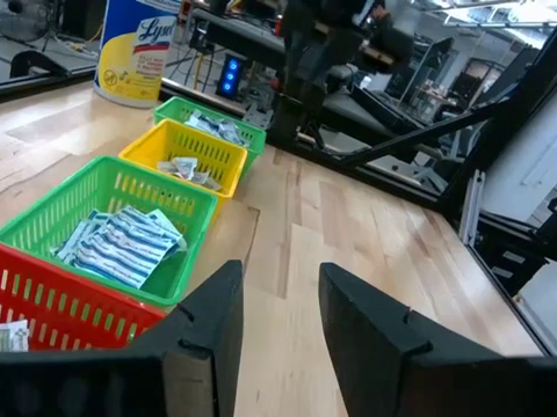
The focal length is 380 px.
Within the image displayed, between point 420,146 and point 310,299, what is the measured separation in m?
0.530

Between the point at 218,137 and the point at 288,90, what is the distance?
239 millimetres

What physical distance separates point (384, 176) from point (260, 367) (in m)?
0.568

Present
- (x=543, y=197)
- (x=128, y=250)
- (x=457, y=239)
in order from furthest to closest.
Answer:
(x=543, y=197) → (x=457, y=239) → (x=128, y=250)

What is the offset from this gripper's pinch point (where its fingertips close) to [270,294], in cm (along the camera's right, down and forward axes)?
(-1.0, 6.4, 25.5)

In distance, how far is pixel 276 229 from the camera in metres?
0.471

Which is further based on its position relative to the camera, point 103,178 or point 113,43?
point 113,43

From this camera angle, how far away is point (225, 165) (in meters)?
0.490

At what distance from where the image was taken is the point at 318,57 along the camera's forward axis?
426mm

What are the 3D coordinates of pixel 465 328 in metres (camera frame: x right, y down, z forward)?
(0.219, 0.141, 0.455)

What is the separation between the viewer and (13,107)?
46.4 centimetres

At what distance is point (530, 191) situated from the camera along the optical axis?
325.1cm

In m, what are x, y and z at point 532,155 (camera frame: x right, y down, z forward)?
(2.113, -0.442, 3.289)

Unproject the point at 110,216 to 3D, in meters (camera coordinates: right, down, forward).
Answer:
(-0.146, 0.007, 0.316)

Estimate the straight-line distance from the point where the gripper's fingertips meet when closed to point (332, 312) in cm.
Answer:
2.1

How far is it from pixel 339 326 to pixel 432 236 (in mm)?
616

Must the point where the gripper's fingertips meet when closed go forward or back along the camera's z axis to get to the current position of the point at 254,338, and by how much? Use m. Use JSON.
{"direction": "forward", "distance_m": 0.200}

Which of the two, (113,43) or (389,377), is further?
(113,43)

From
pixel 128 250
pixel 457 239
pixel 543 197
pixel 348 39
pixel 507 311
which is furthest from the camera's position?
pixel 543 197

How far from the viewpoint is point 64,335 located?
0.213 metres

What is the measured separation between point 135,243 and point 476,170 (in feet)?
2.222

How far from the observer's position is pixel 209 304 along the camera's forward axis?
0.247 ft

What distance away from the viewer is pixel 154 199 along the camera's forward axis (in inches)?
13.73

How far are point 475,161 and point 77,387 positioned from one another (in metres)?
0.817

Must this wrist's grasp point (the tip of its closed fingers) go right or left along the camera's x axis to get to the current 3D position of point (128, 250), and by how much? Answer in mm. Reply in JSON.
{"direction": "left", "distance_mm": 120}

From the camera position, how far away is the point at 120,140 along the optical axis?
0.502 m

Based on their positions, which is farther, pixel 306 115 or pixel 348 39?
pixel 306 115
